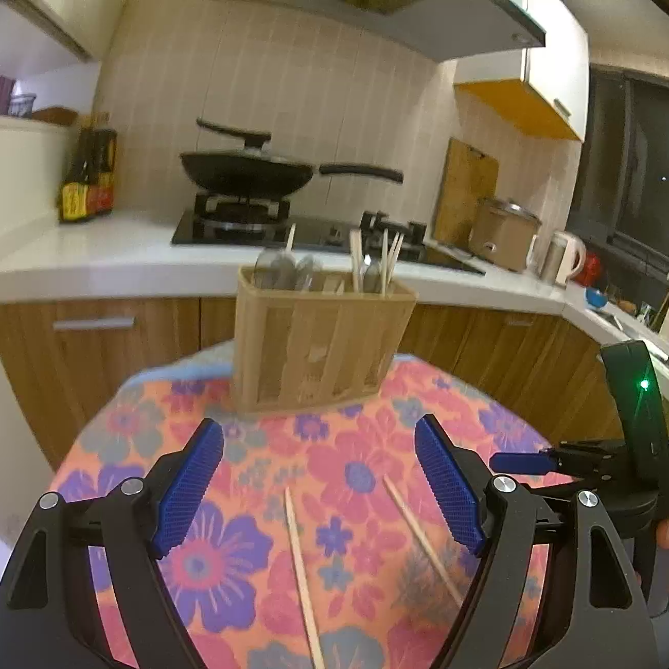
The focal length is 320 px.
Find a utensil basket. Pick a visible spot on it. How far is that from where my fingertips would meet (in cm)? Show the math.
Where the fingertips would meet: pixel (318, 423), depth ≈ 13.1 cm
Utensil basket: pixel (313, 349), depth ≈ 30.7 cm
Forward = object depth − fingertip depth = 30.7 − 13.1 = 17.6 cm
Right of the fingertips ≈ -0.6 cm
Down from the fingertips ≈ -2.7 cm
Distance = √(forward² + right² + down²) = √(17.6² + (-0.6)² + (-2.7)²) = 17.8 cm
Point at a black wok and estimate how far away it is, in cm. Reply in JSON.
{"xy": [241, 173], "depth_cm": 53.7}
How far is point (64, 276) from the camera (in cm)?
33.1
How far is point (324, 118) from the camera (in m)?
0.85
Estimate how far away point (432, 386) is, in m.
0.45
